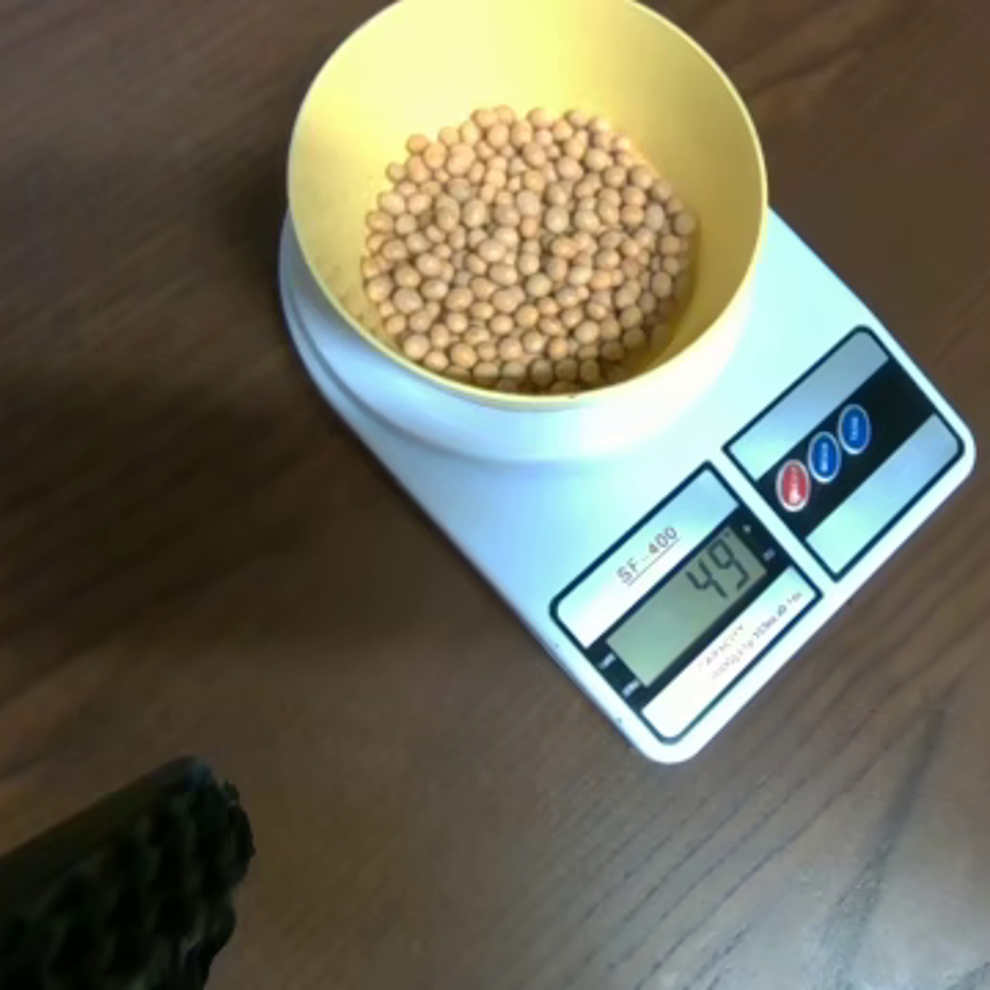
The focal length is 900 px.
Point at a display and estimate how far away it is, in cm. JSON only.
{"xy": [719, 576], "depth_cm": 27.2}
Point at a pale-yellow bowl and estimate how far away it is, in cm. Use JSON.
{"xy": [449, 56], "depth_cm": 24.7}
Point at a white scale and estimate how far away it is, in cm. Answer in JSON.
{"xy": [675, 532], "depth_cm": 27.0}
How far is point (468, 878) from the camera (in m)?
0.258
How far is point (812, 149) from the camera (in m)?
0.337
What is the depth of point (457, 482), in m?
0.263
